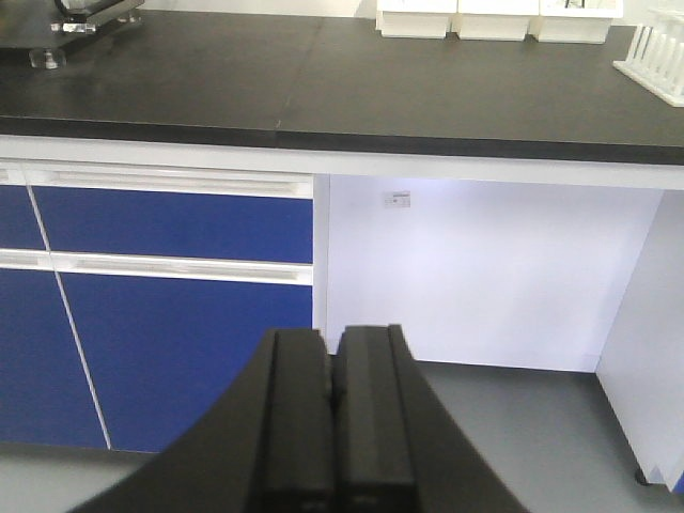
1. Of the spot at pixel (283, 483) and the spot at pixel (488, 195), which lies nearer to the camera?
spot at pixel (283, 483)
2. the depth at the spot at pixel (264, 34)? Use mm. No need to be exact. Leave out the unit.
1083
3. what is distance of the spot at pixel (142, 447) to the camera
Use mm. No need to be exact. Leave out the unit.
997
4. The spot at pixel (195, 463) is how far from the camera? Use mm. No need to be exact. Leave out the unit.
71
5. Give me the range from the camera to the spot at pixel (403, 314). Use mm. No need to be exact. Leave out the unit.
1190
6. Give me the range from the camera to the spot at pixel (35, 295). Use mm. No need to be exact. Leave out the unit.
822
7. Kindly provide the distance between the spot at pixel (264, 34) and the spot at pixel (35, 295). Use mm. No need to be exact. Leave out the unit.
652
